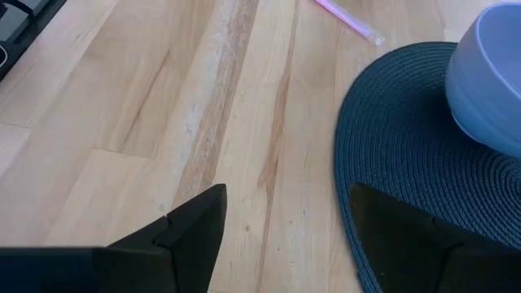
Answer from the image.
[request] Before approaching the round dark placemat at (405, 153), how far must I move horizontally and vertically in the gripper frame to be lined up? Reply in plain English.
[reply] Move 119 millimeters to the right and 32 millimeters down.
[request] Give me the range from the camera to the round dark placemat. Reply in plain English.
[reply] Looks like 236 millimeters.
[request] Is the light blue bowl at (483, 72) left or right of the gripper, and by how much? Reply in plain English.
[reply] I'd say 152 millimeters to the right.
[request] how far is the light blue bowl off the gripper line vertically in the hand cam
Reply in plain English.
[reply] Nudge it 40 millimeters up.
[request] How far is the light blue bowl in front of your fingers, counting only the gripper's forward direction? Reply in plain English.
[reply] Around 104 millimeters forward.
